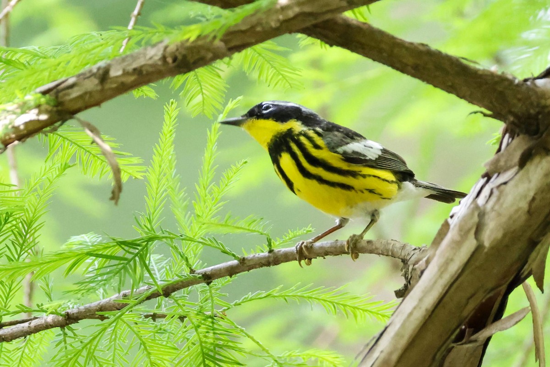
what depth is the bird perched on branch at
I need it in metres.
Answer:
Approx. 0.320 m.
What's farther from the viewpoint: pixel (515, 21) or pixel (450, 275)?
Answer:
Pixel (515, 21).
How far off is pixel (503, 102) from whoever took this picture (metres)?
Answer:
Approx. 0.224 m.
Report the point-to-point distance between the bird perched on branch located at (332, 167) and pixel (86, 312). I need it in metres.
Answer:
Approx. 0.124 m.
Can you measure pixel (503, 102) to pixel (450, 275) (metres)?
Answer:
Approx. 0.055 m.
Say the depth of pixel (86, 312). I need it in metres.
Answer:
Approx. 0.251 m.
